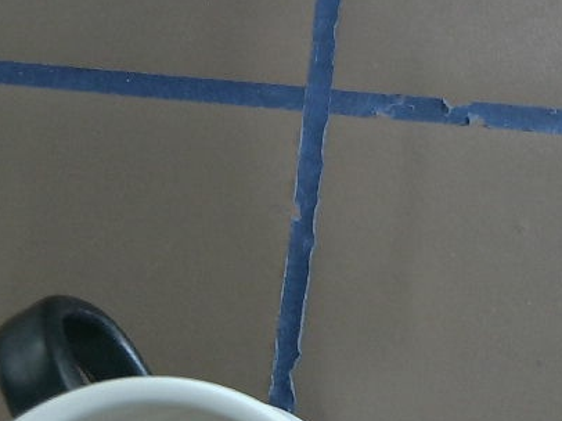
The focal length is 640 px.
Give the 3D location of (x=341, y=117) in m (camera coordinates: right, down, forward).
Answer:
(0.023, -0.036, 0.245)

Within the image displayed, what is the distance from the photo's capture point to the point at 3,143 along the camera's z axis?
0.261m

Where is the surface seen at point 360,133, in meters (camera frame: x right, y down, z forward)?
(0.030, -0.029, 0.243)

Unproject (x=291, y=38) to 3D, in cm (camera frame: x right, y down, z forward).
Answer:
(0.4, -6.8, 25.2)

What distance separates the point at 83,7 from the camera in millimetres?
265

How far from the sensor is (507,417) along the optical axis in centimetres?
22.3

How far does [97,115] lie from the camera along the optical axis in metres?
0.258

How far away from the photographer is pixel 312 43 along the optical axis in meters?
0.251

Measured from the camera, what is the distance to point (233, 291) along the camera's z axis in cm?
24.1

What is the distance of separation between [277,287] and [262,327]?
0.016 meters

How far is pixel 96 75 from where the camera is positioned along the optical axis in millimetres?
260

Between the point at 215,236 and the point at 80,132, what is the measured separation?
68 millimetres

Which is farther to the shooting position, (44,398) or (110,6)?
(110,6)

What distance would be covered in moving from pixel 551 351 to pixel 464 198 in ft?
0.206

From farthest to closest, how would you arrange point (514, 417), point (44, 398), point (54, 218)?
point (54, 218) > point (514, 417) > point (44, 398)

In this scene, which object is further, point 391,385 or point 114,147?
point 114,147

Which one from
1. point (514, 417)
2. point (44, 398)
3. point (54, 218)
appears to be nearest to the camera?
point (44, 398)

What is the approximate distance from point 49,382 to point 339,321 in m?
0.114

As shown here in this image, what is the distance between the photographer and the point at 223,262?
0.798ft

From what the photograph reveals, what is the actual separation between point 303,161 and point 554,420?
13.0 centimetres

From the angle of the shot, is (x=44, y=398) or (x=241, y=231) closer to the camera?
(x=44, y=398)

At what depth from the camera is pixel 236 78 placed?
253 mm

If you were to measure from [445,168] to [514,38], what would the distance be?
0.058 metres
